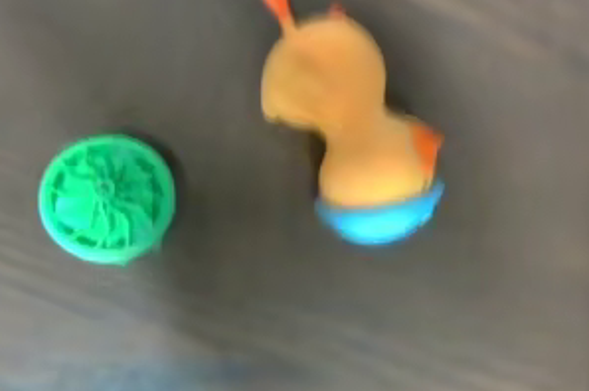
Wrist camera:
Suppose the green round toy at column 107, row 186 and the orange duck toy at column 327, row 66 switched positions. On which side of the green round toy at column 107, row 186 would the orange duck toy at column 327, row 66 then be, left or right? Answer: left
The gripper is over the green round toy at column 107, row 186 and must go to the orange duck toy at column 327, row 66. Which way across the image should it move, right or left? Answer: right
